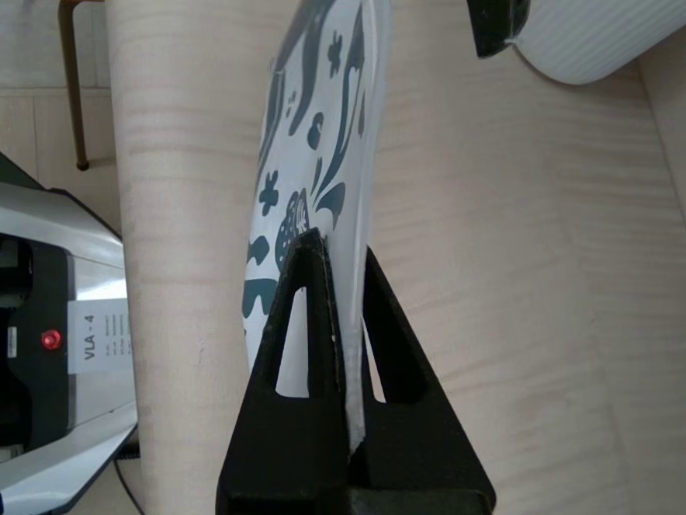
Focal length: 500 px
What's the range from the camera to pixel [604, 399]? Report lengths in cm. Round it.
30 cm
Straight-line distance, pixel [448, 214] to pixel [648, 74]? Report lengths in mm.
205 mm
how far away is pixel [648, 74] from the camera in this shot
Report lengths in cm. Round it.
38 cm
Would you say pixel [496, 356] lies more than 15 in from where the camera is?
Nope
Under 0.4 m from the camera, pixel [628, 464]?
Yep
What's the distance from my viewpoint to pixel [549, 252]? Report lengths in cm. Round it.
32 cm
